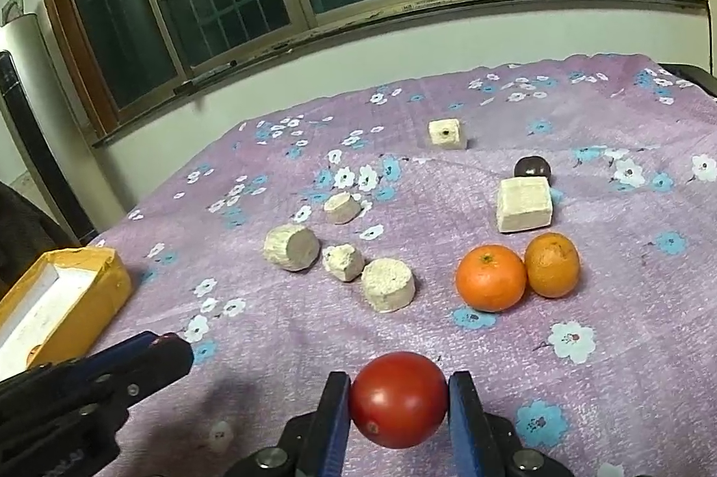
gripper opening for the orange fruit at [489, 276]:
3.5 cm
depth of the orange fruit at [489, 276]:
18.7 cm
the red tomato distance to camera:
10.8 cm
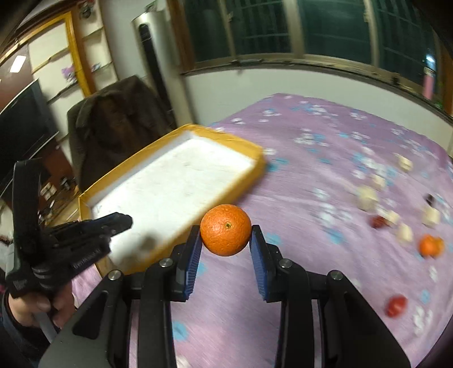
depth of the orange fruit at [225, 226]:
10.3 cm
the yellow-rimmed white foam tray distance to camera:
33.9 cm
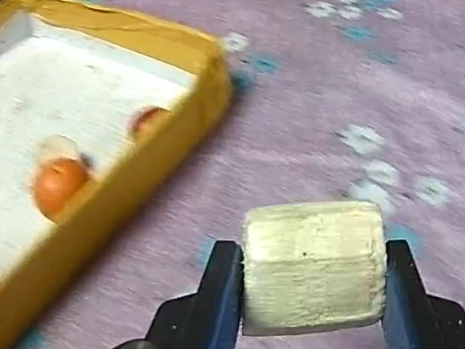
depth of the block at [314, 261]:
10.4 cm
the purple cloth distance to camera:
33.7 cm
